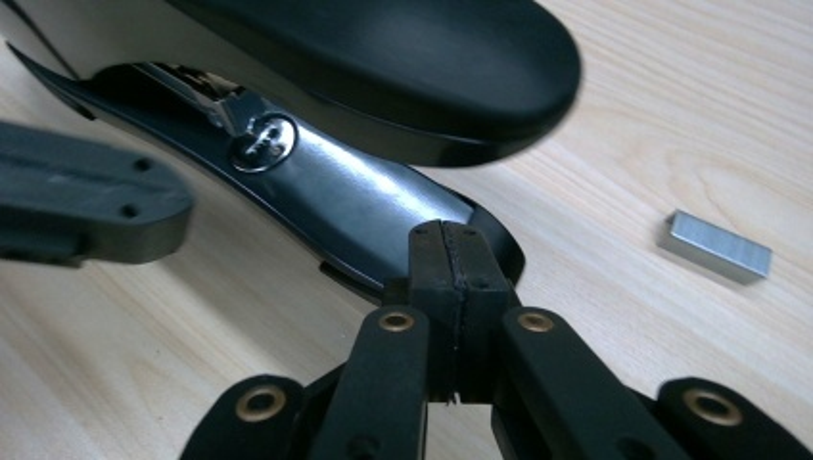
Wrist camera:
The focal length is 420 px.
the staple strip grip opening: 1.4 cm.
